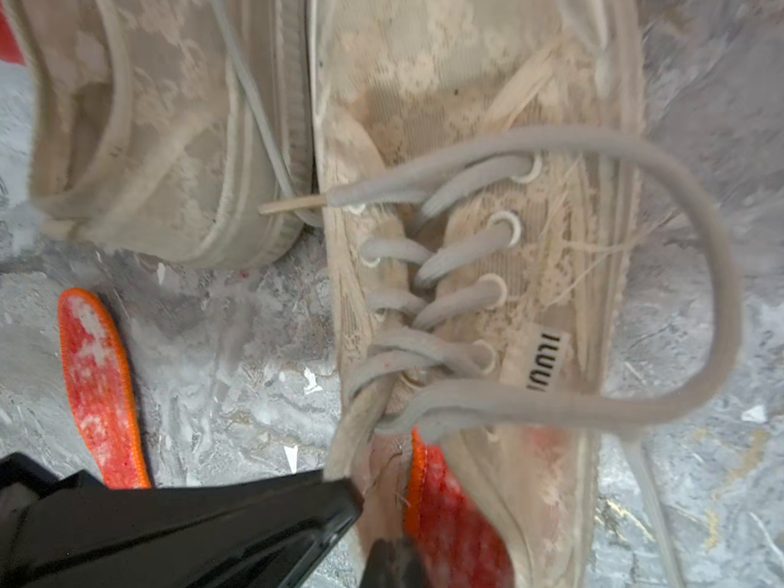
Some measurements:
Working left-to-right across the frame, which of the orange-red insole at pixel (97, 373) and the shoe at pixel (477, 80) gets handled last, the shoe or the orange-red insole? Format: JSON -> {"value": "the shoe"}
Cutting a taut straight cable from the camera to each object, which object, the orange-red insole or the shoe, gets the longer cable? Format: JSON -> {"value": "the orange-red insole"}
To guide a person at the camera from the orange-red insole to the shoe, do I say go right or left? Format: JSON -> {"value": "right"}
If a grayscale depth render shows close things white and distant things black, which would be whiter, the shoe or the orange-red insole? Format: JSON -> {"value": "the shoe"}
